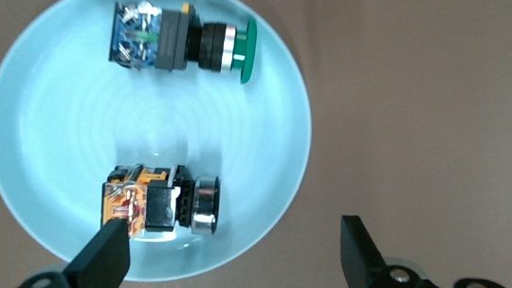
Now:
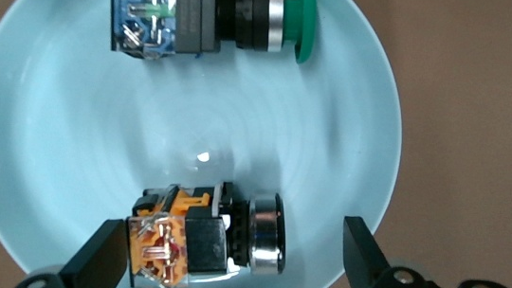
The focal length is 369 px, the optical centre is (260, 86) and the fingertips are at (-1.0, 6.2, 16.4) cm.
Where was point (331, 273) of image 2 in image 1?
[251, 239]
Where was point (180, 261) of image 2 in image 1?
[140, 218]
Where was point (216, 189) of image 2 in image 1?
[172, 170]
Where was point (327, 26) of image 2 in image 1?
[266, 59]
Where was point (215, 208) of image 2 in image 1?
[170, 181]
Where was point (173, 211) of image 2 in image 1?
[139, 181]
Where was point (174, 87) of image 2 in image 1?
[149, 91]
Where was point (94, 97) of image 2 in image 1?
[86, 91]
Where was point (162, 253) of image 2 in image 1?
[127, 211]
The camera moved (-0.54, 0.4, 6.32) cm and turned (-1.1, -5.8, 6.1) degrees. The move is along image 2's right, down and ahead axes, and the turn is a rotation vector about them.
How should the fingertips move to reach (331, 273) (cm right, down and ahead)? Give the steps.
In image 1: (251, 239)
Lens distortion: small
Without the rotation = (251, 239) rotated by (1.1, 5.8, -6.1) degrees = (304, 230)
Parallax in y = 230 - 273 = -43 px
Pixels from centre = 230 - 86 = 144 px
Depth = (focal length * move down - pixels from centre * move ahead) / parallax = (369 * 0.4 - 144 * 6.32) / (-43) = (147.6 - 910.08) / (-43) = -762.48 / (-43) = 17.7 cm
Right of the camera ~ 3.5 cm
Down from the camera ~ 9.1 cm
Offset = (right, down, depth) - fingertips = (3.5, 9.1, 17.7) - (-1.0, 6.2, 16.4) = (4.5, 2.9, 1.3) cm
If I closed now, would that point be between the fingertips? no
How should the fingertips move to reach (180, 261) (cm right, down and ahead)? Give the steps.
In image 1: (140, 218)
Lens distortion: small
Without the rotation = (140, 218) rotated by (1.1, 5.8, -6.1) degrees = (194, 217)
Parallax in y = 217 - 261 = -44 px
Pixels from centre = 217 - 86 = 131 px
Depth = (focal length * move down - pixels from centre * move ahead) / parallax = (369 * 0.4 - 131 * 6.32) / (-44) = (147.6 - 827.92) / (-44) = -680.32 / (-44) = 15.5 cm
Right of the camera = (x - centre x) * depth / focal length = (180 - 260) * 15.5 / 369 = -3.4 cm
Down from the camera = (y - centre y) * depth / focal length = (261 - 86) * 15.5 / 369 = 7.4 cm
Offset = (right, down, depth) - fingertips = (-3.4, 7.4, 15.5) - (-1.0, 6.2, 16.4) = (-2.4, 1.2, -0.9) cm
If I closed now, would that point be between the fingertips? maybe
